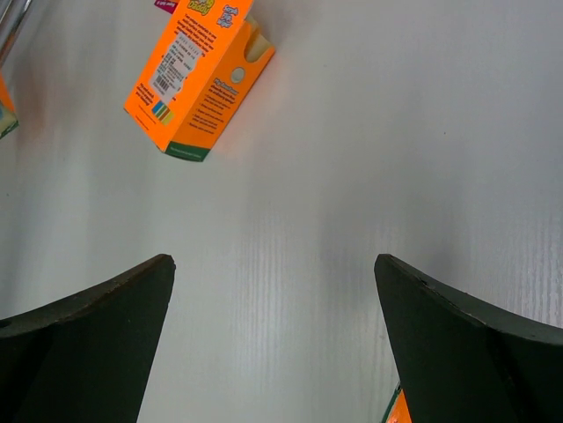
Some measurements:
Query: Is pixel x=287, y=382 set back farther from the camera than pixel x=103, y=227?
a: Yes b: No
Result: b
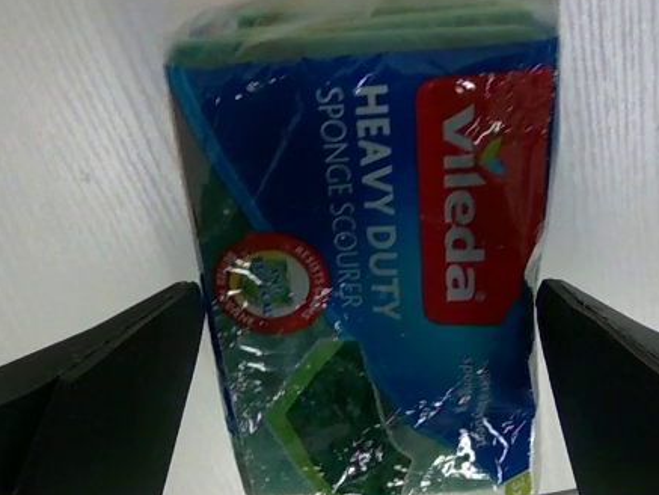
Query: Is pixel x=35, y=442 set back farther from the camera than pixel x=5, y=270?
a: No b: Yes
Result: a
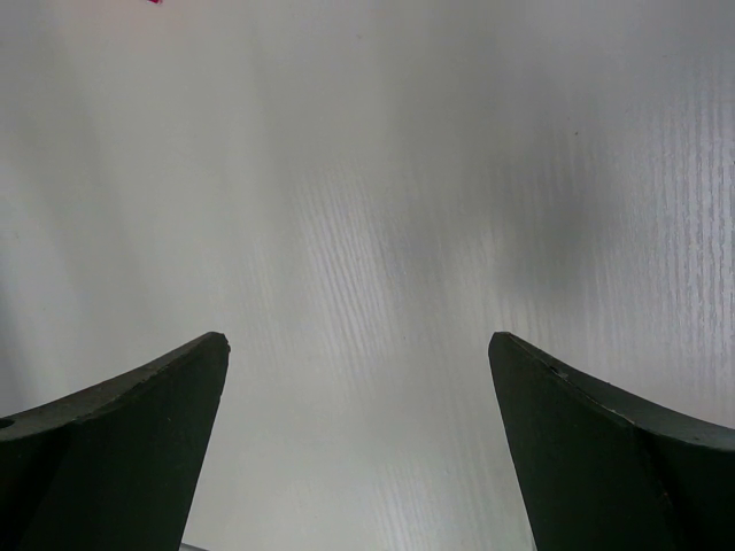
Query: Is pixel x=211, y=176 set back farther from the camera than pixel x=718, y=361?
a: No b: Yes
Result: b
